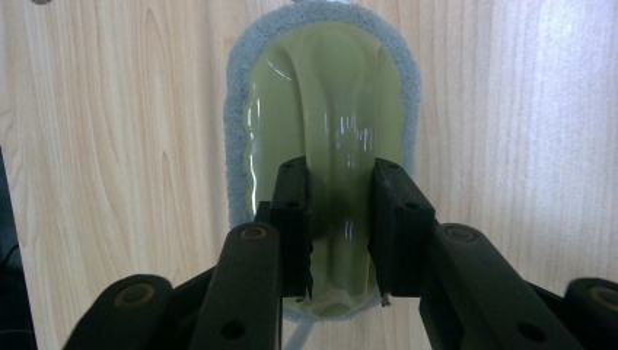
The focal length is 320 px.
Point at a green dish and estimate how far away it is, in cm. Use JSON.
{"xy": [325, 105], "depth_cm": 9.6}
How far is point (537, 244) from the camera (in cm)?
16.4
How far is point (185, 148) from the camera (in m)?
0.222
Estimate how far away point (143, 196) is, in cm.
24.2
